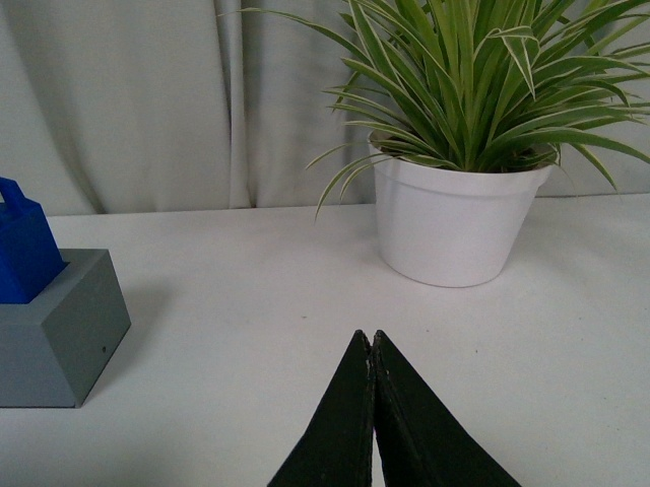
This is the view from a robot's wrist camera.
Checking: how far is the white pot at pixel 457,217 from the spiky green plant at pixel 488,82?
(A) 77 millimeters
(B) 119 millimeters
(B) 119 millimeters

depth from camera for the white pot at pixel 457,217
(A) 718 millimeters
(B) 376 millimeters
(B) 376 millimeters

Check if the spiky green plant at pixel 488,82 is closer to camera than the surface at 81,99.
(A) Yes
(B) No
(A) Yes

The surface at 90,344 is it farther from camera than the surface at 281,251?
(A) Yes
(B) No
(B) No

How far away does the surface at 607,18 sit from the point where this was shot?
(A) 307 millimeters
(B) 186 millimeters
(C) 112 millimeters
(D) 508 millimeters
(A) 307 millimeters

Could you figure out which of the surface at 267,212 and the surface at 445,66 is farther away?
(A) the surface at 445,66
(B) the surface at 267,212
(B) the surface at 267,212

